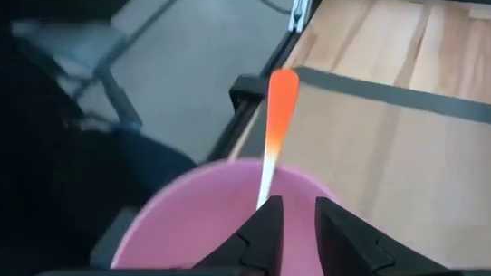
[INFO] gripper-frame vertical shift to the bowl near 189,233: down 7 centimeters
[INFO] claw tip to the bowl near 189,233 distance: 13 centimeters
